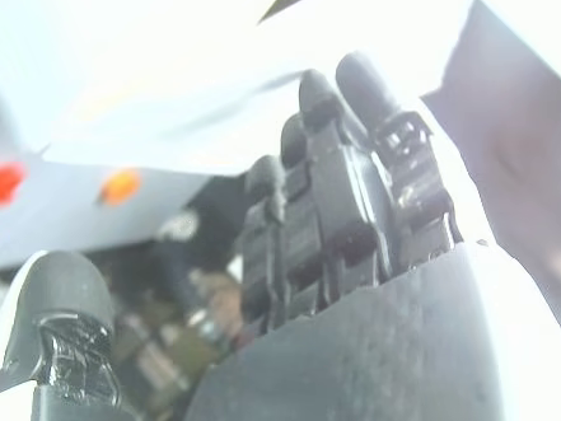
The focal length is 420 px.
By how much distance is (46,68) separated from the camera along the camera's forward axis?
131mm

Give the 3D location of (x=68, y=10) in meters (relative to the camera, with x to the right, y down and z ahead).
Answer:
(-0.062, -0.058, 0.127)

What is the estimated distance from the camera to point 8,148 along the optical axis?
37.8 cm

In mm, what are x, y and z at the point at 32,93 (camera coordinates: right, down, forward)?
(-77, -36, 133)

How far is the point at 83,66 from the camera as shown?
127 mm

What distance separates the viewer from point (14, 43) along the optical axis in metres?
0.134

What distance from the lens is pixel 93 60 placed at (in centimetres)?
12.6

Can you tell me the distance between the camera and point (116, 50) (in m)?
0.125

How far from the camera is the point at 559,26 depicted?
0.377 meters

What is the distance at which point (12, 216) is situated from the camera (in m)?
0.466

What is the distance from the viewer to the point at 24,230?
0.504m
